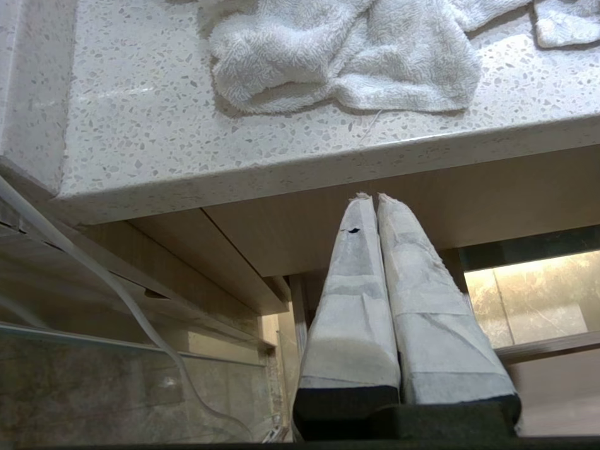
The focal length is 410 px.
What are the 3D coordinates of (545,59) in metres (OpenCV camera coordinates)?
(0.148, -0.100, 0.232)

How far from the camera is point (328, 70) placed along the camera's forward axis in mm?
218

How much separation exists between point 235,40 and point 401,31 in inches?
3.64

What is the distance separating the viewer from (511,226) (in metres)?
0.49

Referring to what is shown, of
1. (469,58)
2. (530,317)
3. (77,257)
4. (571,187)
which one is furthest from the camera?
(530,317)

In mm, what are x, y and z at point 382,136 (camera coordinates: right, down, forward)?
(45, -49, 222)

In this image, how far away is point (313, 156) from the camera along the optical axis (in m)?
0.22

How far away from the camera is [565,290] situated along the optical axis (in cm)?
97.0

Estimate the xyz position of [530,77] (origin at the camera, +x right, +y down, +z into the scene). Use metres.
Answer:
(0.136, -0.088, 0.228)

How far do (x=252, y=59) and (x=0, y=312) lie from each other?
206mm

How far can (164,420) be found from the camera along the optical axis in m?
0.95

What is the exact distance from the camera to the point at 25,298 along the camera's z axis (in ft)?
0.89

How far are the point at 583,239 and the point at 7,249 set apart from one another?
3.081 ft

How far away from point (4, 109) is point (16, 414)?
107.0cm

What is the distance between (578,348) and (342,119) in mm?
729

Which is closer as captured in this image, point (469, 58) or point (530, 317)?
point (469, 58)

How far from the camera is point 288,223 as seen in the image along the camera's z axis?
37.9 cm

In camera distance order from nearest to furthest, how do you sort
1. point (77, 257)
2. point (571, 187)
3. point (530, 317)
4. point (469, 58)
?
point (469, 58) < point (77, 257) < point (571, 187) < point (530, 317)

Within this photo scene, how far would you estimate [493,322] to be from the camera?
96.5 cm

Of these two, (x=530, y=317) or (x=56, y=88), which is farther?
(x=530, y=317)

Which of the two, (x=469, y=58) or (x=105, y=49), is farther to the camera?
(x=105, y=49)

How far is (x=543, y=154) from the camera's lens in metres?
0.30

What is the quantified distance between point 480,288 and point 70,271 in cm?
96.0
